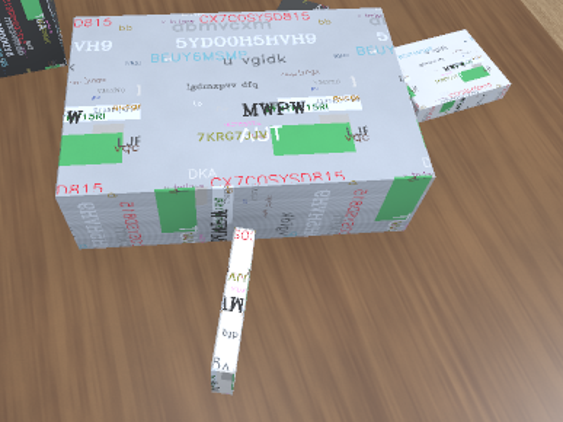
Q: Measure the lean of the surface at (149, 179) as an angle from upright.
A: 90 deg
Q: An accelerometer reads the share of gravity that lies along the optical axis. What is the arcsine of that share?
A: 58 deg
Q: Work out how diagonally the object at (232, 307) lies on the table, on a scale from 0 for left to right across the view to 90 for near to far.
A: 84 deg
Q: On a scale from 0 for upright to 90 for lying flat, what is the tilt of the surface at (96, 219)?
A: 0 deg
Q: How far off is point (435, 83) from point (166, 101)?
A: 172 mm
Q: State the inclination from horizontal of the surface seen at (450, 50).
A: 0 deg
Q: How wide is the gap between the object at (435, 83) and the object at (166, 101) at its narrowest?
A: 10 mm
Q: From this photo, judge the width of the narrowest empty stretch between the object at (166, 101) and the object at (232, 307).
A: 12 mm
